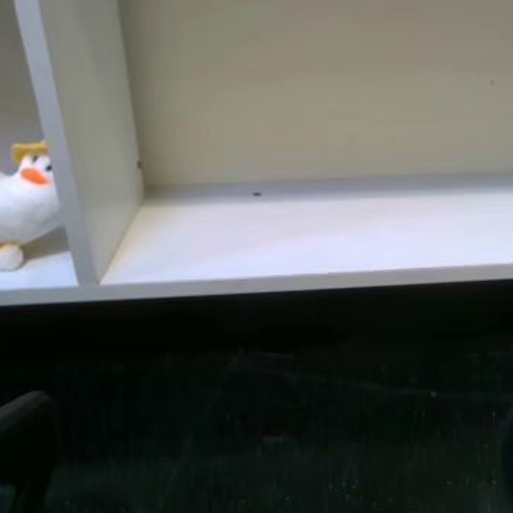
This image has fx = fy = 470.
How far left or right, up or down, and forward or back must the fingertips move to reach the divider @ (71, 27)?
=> 13.1 cm left; 6.5 cm up; 23.9 cm forward
